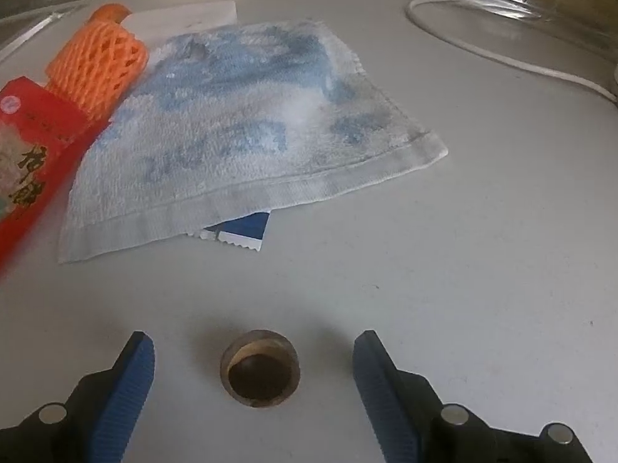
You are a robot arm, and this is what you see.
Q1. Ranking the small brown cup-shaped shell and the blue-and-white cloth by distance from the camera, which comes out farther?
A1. The blue-and-white cloth.

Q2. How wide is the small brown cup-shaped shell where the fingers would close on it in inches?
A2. 0.9 in.

